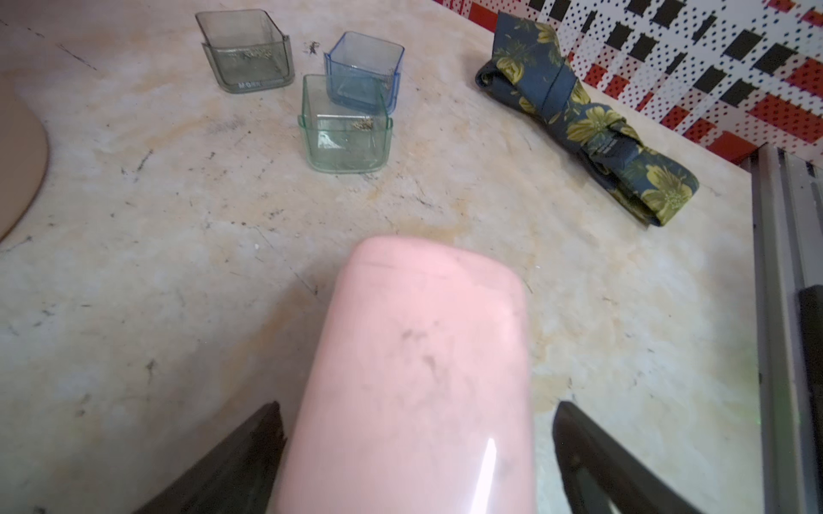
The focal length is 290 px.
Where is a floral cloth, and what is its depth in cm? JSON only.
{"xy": [527, 76], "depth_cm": 24.9}
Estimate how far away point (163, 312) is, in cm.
13.4
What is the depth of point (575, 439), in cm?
8.0
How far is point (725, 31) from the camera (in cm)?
30.4
